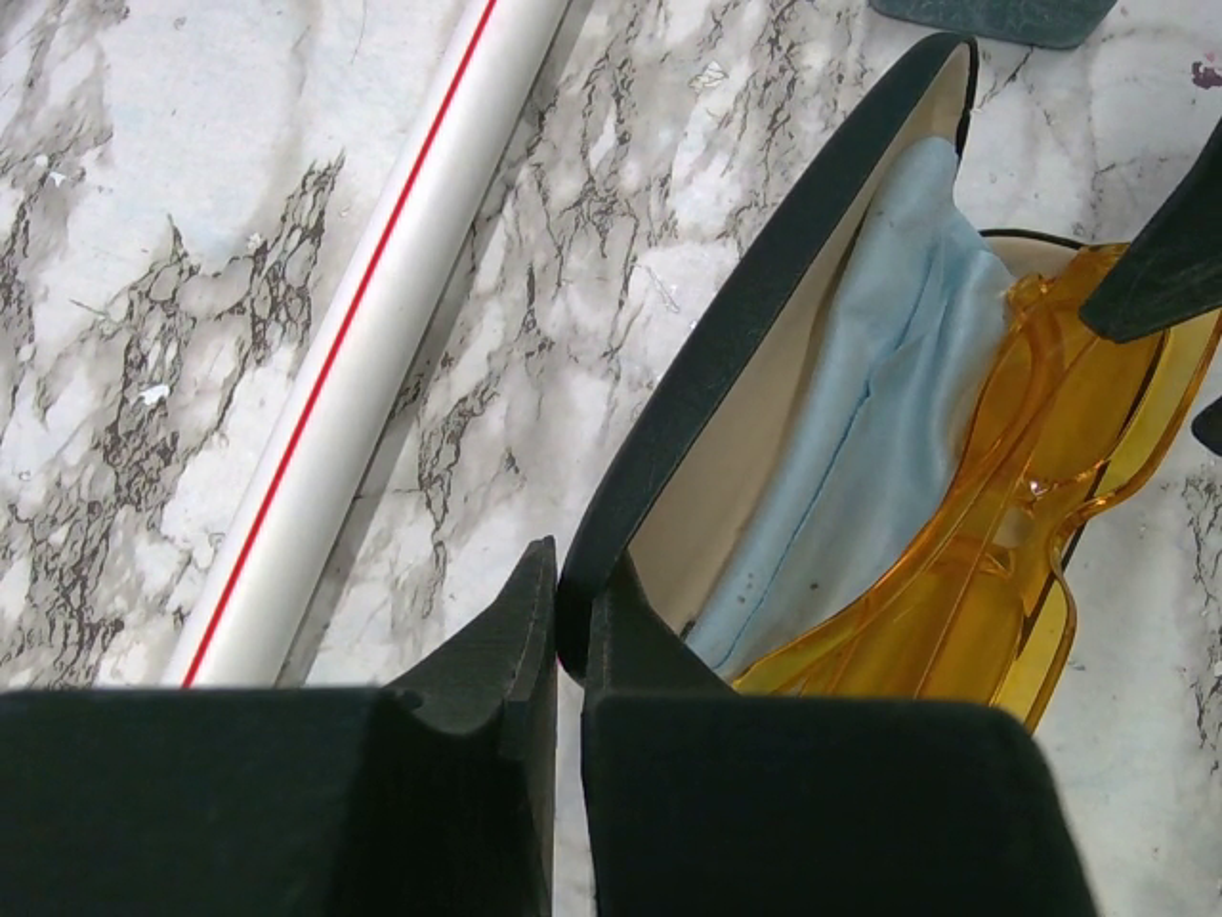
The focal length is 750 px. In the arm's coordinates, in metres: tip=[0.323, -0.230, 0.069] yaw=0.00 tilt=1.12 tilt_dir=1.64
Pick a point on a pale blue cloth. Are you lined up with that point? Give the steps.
Pale blue cloth: pixel (913, 329)
Going straight down, the gripper lands at: (616, 585)
Gap right in the picture ≈ 0.075 m
Gap up in the picture ≈ 0.058 m
Picture right, in the arm's axes = (cos(yaw), sin(yaw)) = (cos(0.00), sin(0.00)) = (1.000, 0.000)
Picture up, in the arm's axes = (-sin(yaw), cos(yaw)) = (0.000, 1.000)
Move = gap right * picture right + gap up * picture up = 0.075 * (1.000, 0.000) + 0.058 * (0.000, 1.000) = (0.075, 0.058) m
New position = tip + move = (0.323, -0.230) + (0.075, 0.058) = (0.398, -0.172) m
Distance to move = sqrt(0.075^2 + 0.058^2) = 0.095 m
Lined up (within 0.02 m)? 0.095 >= 0.02, so no
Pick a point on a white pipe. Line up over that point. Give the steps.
White pipe: pixel (287, 524)
Going straight down, the gripper lands at: (616, 585)
Gap right in the picture ≈ -0.079 m
Gap up in the picture ≈ 0.013 m
Picture right, in the arm's axes = (cos(yaw), sin(yaw)) = (cos(0.00), sin(0.00)) = (1.000, 0.000)
Picture up, in the arm's axes = (-sin(yaw), cos(yaw)) = (0.000, 1.000)
Move = gap right * picture right + gap up * picture up = -0.079 * (1.000, 0.000) + 0.013 * (0.000, 1.000) = (-0.079, 0.013) m
New position = tip + move = (0.323, -0.230) + (-0.079, 0.013) = (0.244, -0.217) m
Distance to move = sqrt((-0.079)^2 + 0.013^2) = 0.080 m
Lined up before the move (within 0.02 m)? 0.080 >= 0.02, so no
